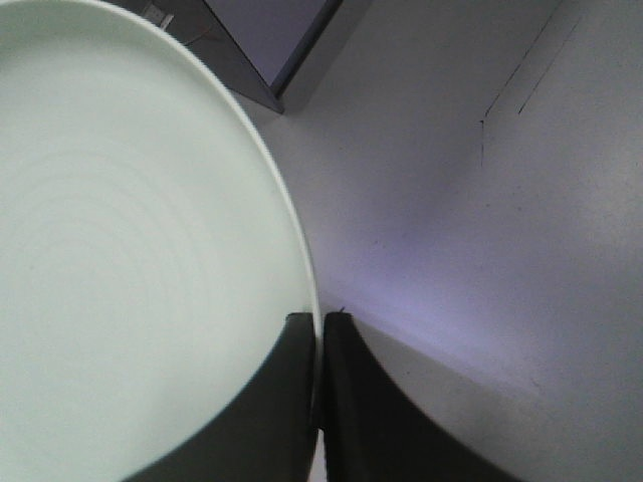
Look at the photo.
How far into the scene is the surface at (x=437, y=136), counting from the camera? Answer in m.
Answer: Approximately 1.17 meters.
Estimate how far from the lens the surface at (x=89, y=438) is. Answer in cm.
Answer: Approximately 15 centimeters.
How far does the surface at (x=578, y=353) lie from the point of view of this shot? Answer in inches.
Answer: Approximately 36 inches.
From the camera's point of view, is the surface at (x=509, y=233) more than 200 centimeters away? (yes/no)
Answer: No.
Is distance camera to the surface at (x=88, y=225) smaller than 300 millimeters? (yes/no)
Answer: Yes.
